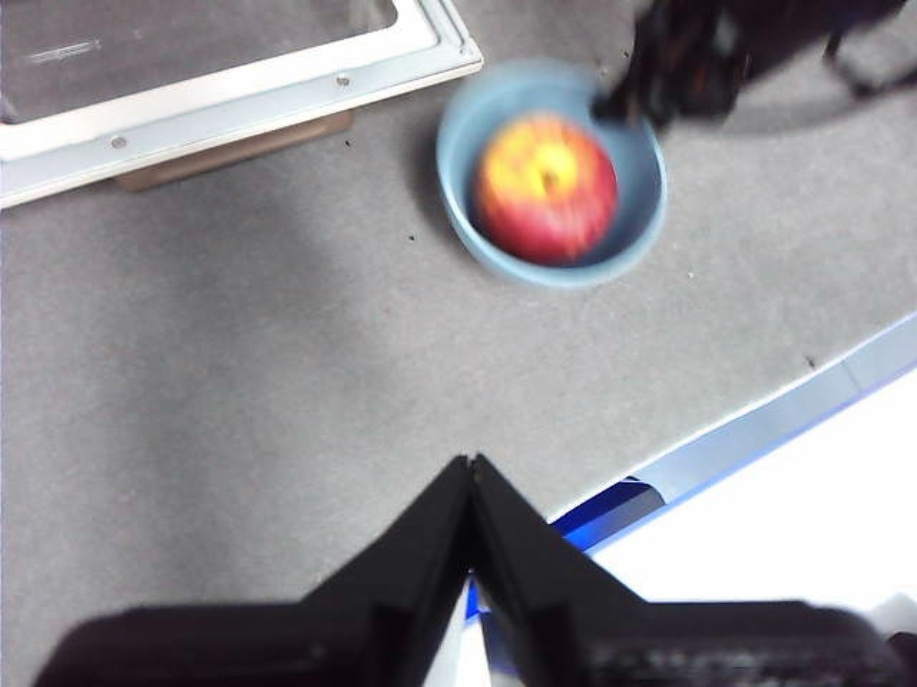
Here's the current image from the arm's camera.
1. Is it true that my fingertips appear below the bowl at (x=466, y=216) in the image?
yes
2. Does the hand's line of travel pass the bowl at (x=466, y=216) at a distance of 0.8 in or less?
yes
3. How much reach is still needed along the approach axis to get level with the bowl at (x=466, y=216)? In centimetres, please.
27.7
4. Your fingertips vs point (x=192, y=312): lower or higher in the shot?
lower
